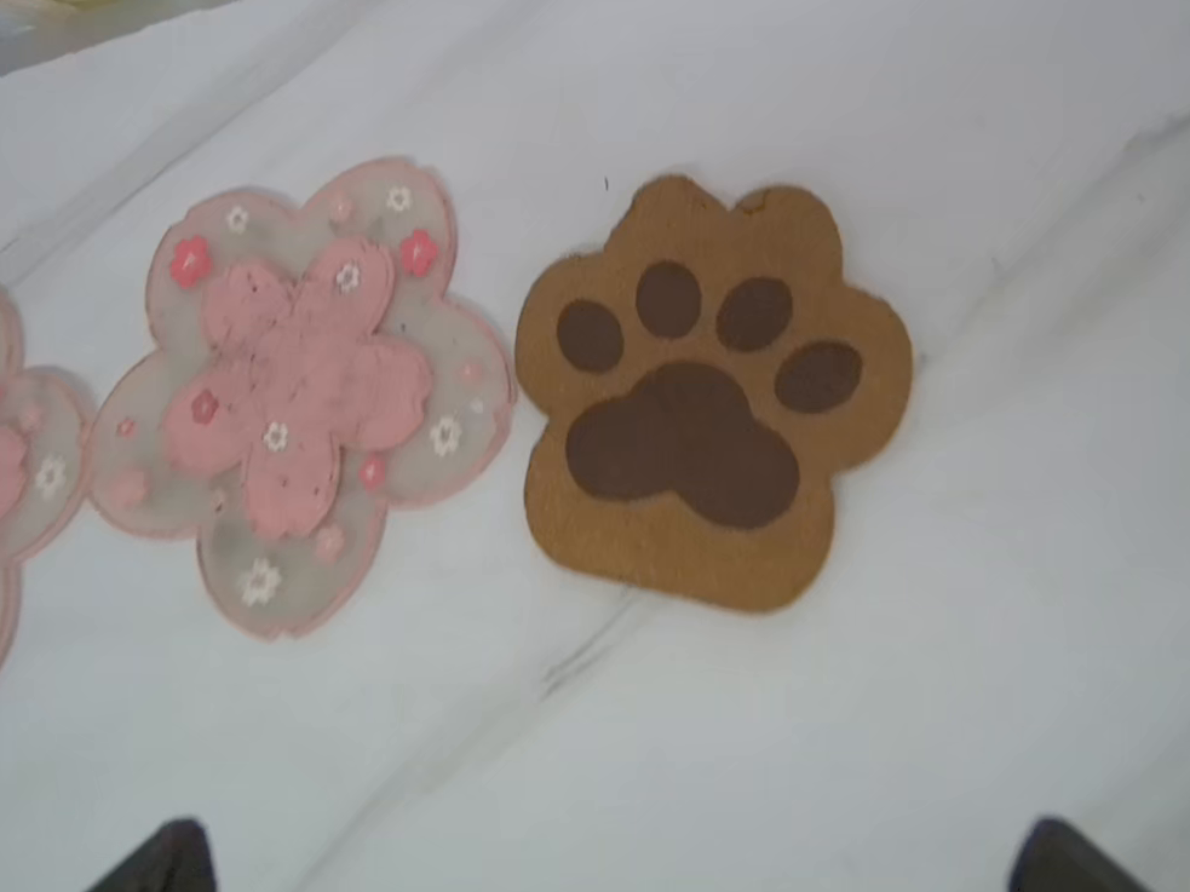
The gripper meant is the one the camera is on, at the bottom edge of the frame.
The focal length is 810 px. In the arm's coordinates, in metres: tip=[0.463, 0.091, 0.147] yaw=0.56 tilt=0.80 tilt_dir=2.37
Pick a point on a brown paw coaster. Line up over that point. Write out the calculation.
Brown paw coaster: pixel (713, 373)
Going straight down, the gripper lands at: (713, 759)
Offset right in the image ≈ 0.005 m
Offset up in the image ≈ 0.100 m
Image right, in the arm's axes = (cos(yaw), sin(yaw)) = (cos(0.56), sin(0.56)) = (0.847, 0.531)
Image up, in the arm's axes = (-sin(yaw), cos(yaw)) = (-0.531, 0.847)
Move = offset right × image right + offset up × image up = 0.005 × (0.847, 0.531) + 0.100 × (-0.531, 0.847) = (-0.049, 0.087) m
Target = tip + move = (0.463, 0.091) + (-0.049, 0.087) = (0.414, 0.178) m
Distance to move = √((-0.049)² + 0.087²) = 0.100 m
Lined up to begin with (within 0.02 m)? 0.100 ≥ 0.02, so no
